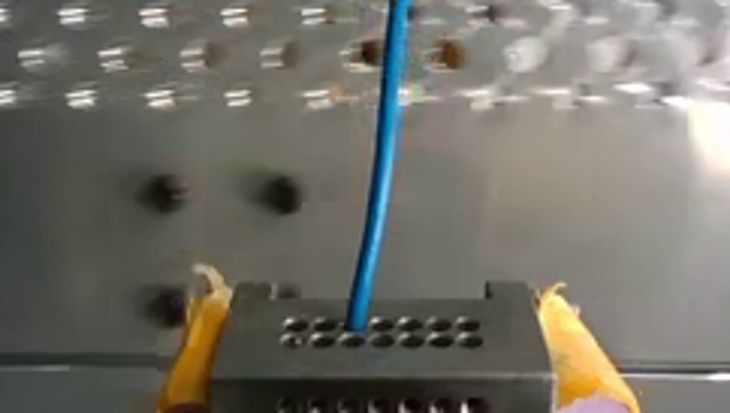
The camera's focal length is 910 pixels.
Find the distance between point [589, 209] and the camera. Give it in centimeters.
22.6

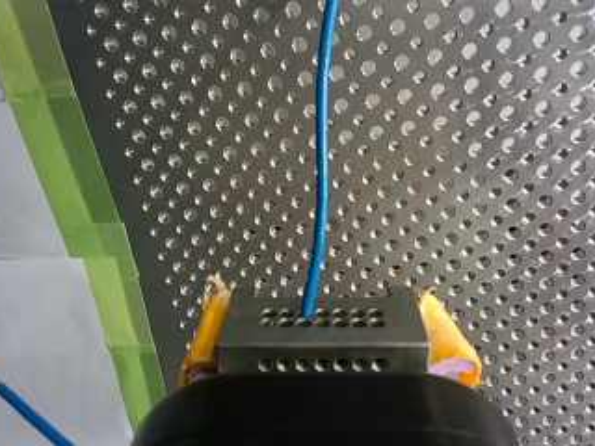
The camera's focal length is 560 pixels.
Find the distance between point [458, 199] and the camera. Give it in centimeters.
36.9

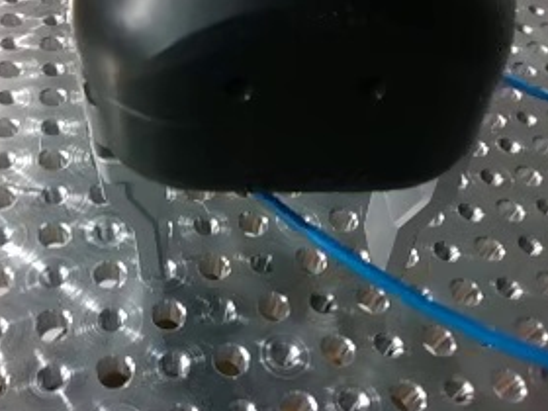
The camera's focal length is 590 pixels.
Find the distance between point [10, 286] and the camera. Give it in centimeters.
14.7

